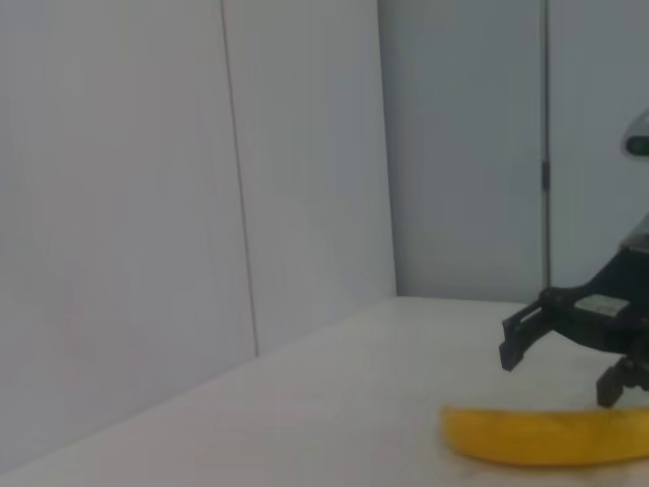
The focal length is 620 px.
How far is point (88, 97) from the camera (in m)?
0.551
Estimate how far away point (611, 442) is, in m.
0.432
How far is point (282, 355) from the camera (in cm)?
75.4
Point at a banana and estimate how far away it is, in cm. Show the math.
Position in the image: (544, 436)
Opposite edges: (544, 412), (544, 467)
Size in the image = 467 − 412 = 55 px
Real size ≈ 3.7 cm
Depth = focal length × real size ÷ size in the image = 620 × 3.7 ÷ 55 = 41.7 cm
